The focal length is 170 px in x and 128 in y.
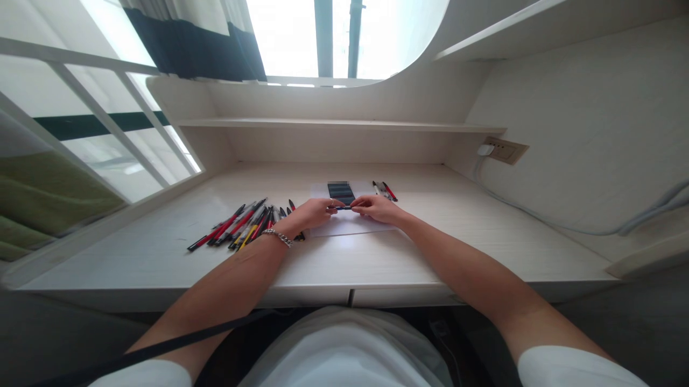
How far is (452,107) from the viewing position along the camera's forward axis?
607mm

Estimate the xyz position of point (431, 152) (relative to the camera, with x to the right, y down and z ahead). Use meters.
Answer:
(0.440, -0.269, 0.858)

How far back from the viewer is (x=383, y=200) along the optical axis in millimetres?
370

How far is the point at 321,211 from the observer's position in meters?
0.35

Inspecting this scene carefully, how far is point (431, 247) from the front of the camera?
289 mm

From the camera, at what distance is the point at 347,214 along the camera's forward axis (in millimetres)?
446

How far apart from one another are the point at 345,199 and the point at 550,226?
540 mm

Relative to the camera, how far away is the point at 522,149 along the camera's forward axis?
0.49 m

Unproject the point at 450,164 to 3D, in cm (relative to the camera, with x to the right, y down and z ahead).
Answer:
(51.4, -17.6, 82.0)

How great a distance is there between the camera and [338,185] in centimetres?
58.6

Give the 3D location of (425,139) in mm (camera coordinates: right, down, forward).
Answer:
(405, -354, 855)

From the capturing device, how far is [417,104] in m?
0.63

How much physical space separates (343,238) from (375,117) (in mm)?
631

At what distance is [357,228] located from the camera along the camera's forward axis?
390 mm
